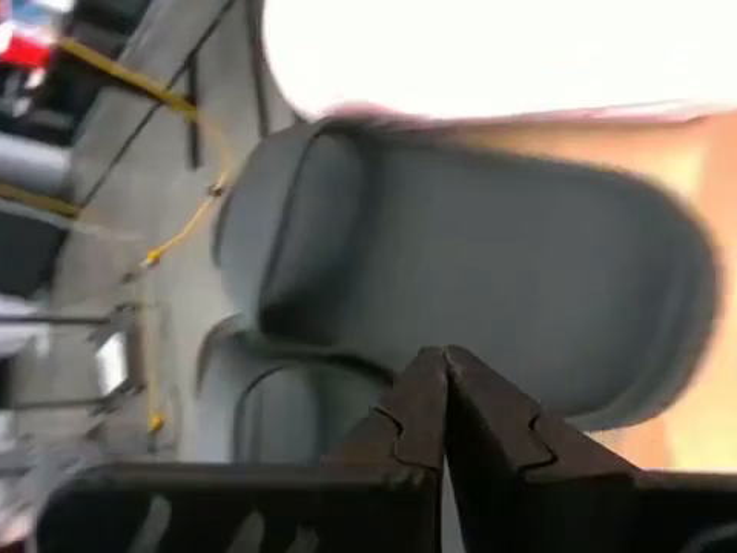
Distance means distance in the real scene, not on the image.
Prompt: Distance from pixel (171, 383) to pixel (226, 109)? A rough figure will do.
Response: about 1.4m

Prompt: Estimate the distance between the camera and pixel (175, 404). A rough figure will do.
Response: about 2.6m

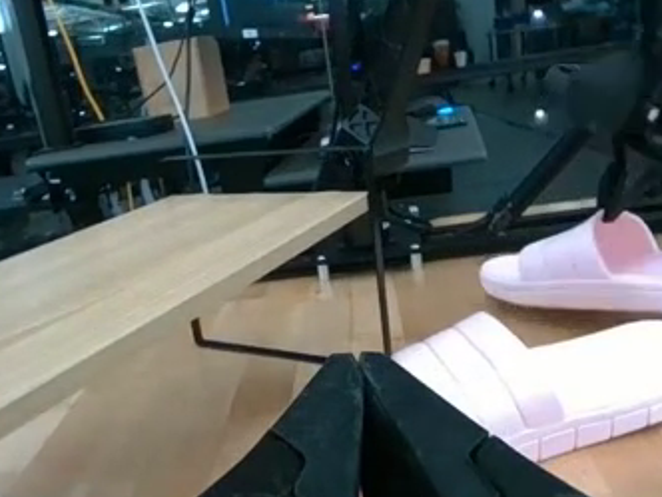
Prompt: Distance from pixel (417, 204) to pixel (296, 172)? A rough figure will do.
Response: about 0.2m

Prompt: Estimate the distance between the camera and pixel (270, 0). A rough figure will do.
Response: about 1.1m

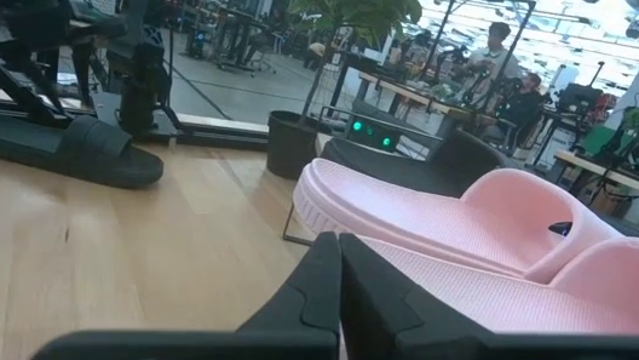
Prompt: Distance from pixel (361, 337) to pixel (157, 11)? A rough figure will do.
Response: about 0.6m

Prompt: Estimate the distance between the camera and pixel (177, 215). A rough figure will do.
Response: about 0.5m

